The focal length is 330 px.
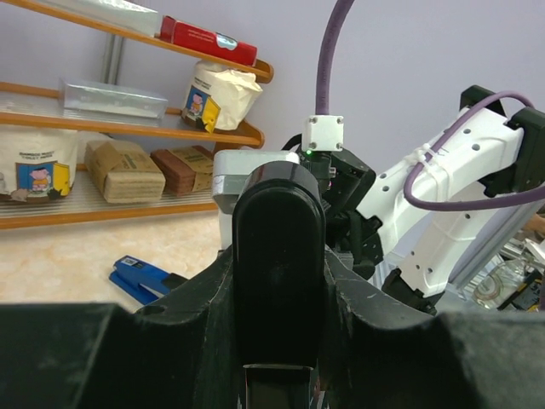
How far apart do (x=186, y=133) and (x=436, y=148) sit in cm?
42.7

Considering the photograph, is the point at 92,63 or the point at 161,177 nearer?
the point at 161,177

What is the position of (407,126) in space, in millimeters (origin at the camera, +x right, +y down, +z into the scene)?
(278, -167, 704)

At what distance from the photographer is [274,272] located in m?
0.100

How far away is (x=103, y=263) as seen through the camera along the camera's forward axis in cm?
50.1

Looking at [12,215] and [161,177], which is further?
[161,177]

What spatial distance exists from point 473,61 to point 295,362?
2.340 ft

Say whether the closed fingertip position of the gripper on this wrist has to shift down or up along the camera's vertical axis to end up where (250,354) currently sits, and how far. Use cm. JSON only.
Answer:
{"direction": "down", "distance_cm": 3.0}

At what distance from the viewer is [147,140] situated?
2.348ft

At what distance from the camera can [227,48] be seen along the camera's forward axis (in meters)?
0.632

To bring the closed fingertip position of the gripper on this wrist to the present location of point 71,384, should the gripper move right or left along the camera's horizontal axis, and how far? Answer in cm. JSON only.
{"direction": "left", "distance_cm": 2.0}

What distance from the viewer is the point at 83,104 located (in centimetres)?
53.4

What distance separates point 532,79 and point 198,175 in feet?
2.195

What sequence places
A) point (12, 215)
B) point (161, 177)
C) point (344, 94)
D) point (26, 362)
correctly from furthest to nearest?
point (344, 94), point (161, 177), point (12, 215), point (26, 362)

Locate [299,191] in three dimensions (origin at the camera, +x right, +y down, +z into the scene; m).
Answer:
(0.006, -0.004, 0.096)

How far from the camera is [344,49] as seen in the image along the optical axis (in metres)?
0.675

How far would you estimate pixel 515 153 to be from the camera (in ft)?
1.134

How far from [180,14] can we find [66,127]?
414 millimetres

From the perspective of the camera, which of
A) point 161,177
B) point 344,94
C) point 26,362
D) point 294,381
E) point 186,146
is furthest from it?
point 186,146

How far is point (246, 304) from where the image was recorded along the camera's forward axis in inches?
4.08

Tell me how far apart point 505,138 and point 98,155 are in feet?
2.015

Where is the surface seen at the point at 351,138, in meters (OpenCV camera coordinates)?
(0.166, -0.149, 0.744)

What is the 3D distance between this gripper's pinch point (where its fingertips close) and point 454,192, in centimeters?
27.4

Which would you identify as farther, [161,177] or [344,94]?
[344,94]

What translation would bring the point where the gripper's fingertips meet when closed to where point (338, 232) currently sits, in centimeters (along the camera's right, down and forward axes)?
(5.5, 0.5, 15.1)

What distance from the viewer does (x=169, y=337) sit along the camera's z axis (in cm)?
4.7

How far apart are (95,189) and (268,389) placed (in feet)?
1.957
